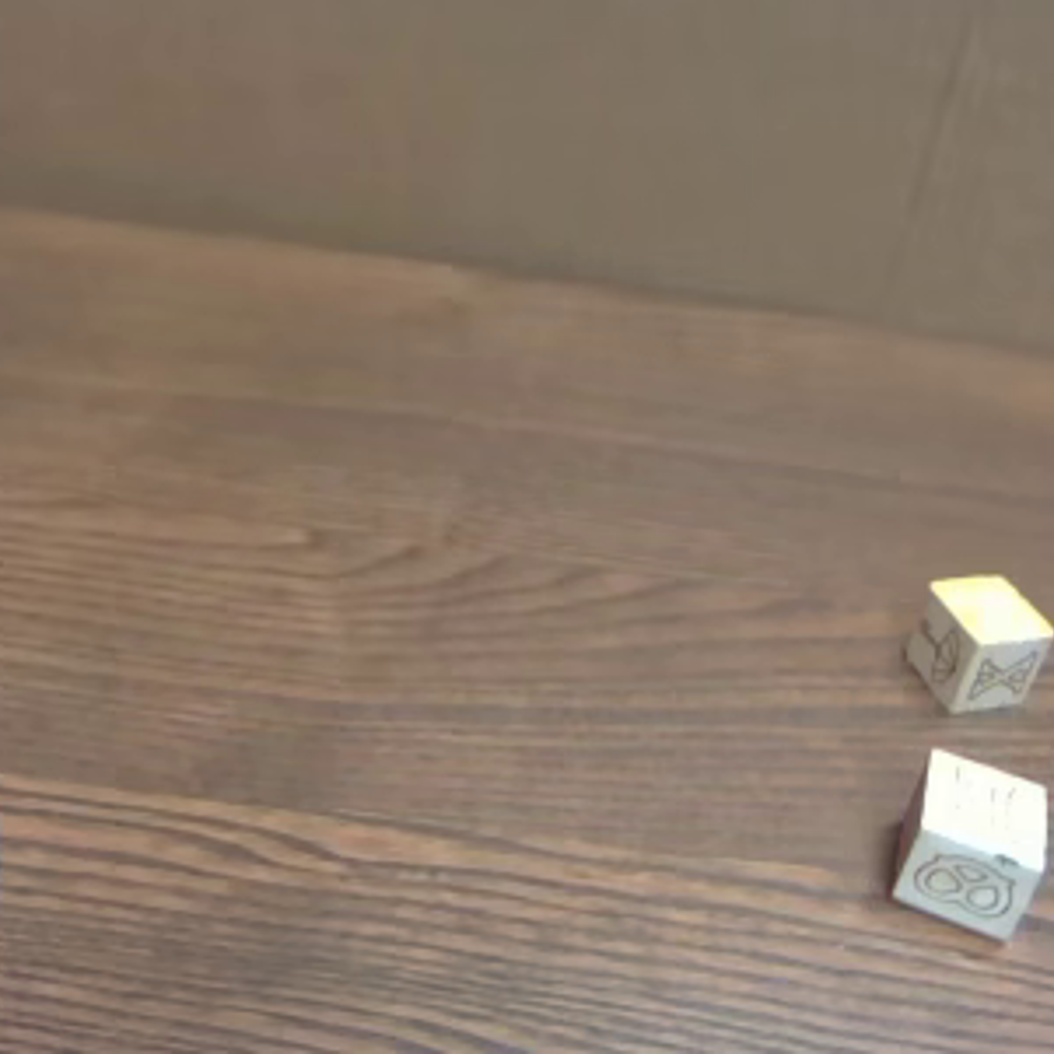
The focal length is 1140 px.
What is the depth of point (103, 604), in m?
0.36
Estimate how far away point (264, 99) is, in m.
0.59
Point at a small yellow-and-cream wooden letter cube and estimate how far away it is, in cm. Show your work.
Location: (978, 646)
Endpoints: (908, 646), (1048, 646)
Apparent size = 1048 - 908 = 140 px
Actual size ≈ 4.3 cm
Distance from the camera = focal length * actual size / apparent size = 1140 * 4.3 / 140 = 35.0 cm
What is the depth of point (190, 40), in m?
0.58
